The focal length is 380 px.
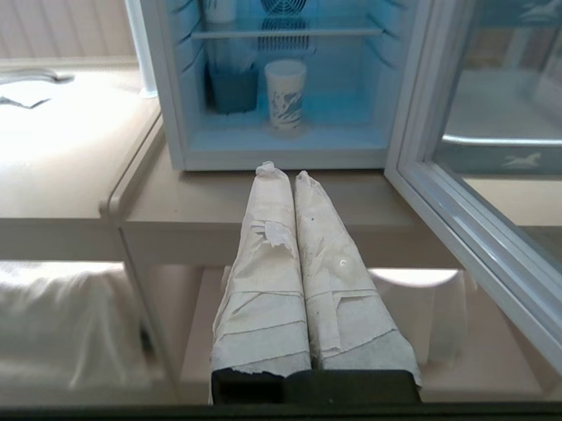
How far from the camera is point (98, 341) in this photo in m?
0.851

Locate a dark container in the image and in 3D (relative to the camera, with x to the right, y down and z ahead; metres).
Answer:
[233, 90], at (-0.084, -0.212, 0.670)

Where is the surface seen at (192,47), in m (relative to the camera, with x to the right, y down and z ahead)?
(-0.140, -0.257, 0.592)

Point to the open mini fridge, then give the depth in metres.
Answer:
[169,117], 0.564 metres

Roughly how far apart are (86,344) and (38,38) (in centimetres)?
86.1

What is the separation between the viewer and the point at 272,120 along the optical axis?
65.4 cm

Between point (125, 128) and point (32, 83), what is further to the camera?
point (32, 83)

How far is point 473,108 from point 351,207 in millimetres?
203

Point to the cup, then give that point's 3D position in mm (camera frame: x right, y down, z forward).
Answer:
(284, 93), at (5, -185, 606)

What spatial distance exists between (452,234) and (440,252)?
0.446 feet

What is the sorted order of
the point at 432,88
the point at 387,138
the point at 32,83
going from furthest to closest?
the point at 32,83 → the point at 387,138 → the point at 432,88

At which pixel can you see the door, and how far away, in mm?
[467, 192], 479 mm

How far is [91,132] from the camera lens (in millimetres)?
766

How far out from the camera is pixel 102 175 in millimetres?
635

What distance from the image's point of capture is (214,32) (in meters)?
0.601

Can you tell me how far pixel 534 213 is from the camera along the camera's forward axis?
43.0cm

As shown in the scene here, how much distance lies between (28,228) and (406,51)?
1.981ft

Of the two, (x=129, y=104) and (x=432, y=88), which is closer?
(x=432, y=88)

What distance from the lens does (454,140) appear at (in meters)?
0.506

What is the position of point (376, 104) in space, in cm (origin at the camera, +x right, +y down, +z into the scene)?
(15.4, -17.3, 63.2)

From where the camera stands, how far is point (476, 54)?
44.7 cm
